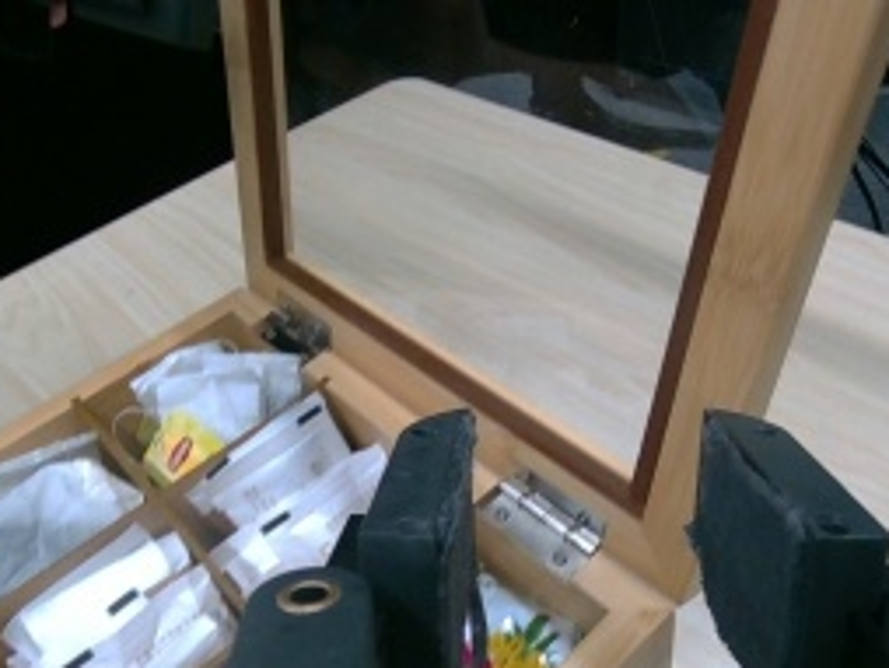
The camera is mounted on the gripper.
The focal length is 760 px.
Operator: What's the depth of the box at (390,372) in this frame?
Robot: 0.265m
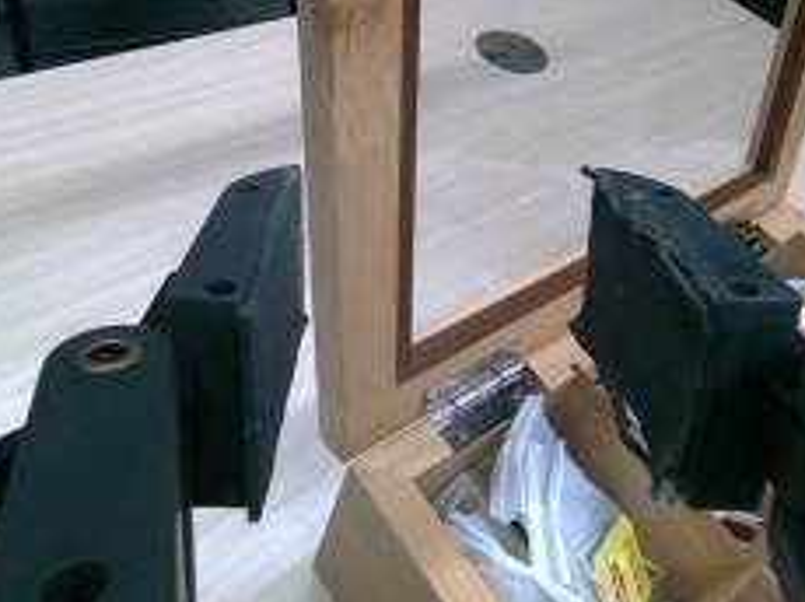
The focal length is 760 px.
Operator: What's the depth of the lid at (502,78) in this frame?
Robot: 0.191m
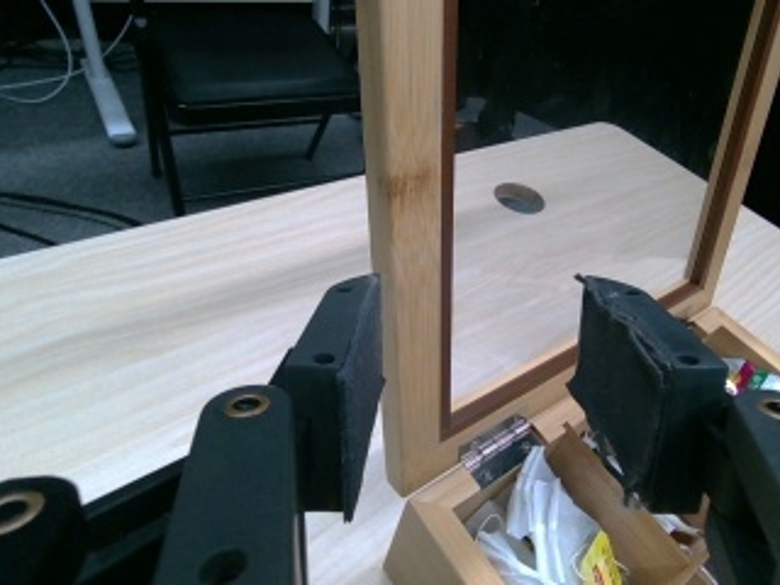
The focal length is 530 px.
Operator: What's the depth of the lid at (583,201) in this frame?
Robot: 0.211m
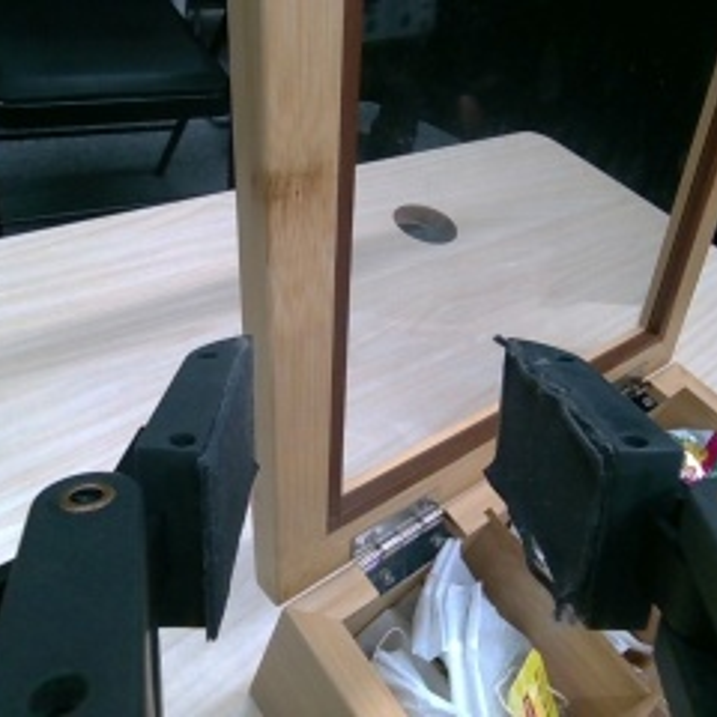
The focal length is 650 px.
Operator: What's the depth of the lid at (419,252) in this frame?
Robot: 0.171m
